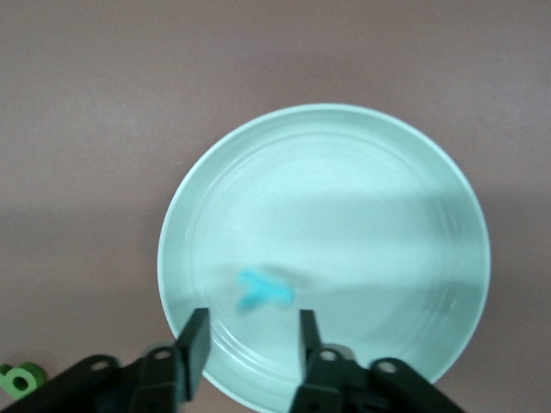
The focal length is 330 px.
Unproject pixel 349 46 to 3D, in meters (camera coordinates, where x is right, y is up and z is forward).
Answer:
(0.044, 0.100, 0.206)

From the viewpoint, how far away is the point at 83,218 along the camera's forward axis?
22.7 cm

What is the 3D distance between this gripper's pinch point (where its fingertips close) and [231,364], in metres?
0.076

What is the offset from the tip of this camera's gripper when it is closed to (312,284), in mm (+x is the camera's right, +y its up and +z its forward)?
(34, 9, 56)

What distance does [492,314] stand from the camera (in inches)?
8.83

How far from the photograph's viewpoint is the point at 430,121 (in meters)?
0.210

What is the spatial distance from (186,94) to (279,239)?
11.1 centimetres

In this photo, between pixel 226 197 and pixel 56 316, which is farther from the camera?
pixel 56 316

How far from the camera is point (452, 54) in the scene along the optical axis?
20.4 cm

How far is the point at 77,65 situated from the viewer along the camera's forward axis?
213mm

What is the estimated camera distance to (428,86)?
207mm

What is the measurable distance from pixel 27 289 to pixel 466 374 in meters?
0.316

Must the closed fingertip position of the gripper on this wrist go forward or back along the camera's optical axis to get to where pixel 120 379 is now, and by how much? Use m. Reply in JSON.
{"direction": "back", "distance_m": 0.054}

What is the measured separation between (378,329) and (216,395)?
0.126 meters

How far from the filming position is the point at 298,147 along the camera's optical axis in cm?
20.4

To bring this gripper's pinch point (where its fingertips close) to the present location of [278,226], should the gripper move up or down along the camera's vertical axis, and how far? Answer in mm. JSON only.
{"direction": "up", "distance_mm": 48}

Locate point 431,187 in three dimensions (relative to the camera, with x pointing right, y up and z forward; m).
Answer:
(0.092, 0.012, 0.199)

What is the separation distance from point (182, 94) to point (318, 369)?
18.0 centimetres

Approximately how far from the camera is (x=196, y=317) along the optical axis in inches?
5.77

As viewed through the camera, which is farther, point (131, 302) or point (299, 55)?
point (131, 302)

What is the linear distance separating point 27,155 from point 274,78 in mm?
173

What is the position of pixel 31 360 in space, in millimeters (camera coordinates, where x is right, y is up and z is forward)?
(-181, -112, 243)

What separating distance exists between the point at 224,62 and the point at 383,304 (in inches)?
7.39

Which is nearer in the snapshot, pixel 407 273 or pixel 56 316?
pixel 407 273

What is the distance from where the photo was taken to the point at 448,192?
195 millimetres
